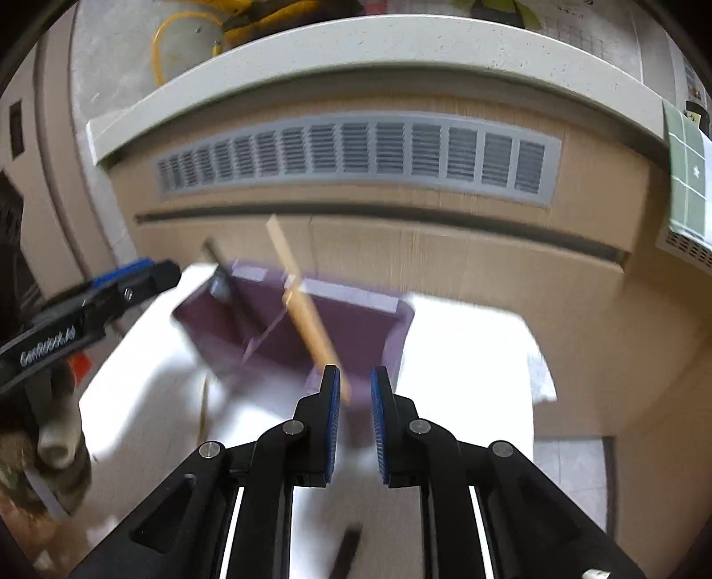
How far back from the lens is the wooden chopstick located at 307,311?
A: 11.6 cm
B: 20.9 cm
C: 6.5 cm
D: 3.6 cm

B: 20.9 cm

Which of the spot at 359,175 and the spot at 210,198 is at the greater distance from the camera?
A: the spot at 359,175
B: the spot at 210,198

B: the spot at 210,198

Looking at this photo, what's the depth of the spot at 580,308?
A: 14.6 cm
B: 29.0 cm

B: 29.0 cm

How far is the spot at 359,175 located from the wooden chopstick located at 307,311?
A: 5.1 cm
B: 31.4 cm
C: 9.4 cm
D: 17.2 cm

D: 17.2 cm

